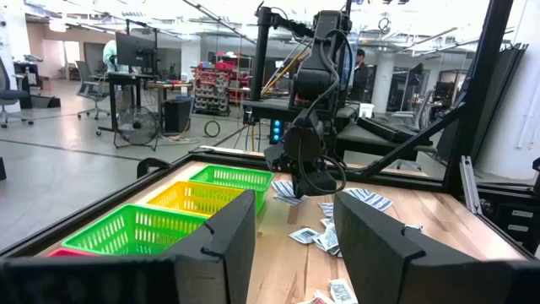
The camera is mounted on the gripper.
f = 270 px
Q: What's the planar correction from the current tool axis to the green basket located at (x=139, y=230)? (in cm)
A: left 19.9, down 18.1
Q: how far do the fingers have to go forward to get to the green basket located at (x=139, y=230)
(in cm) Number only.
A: 22.5
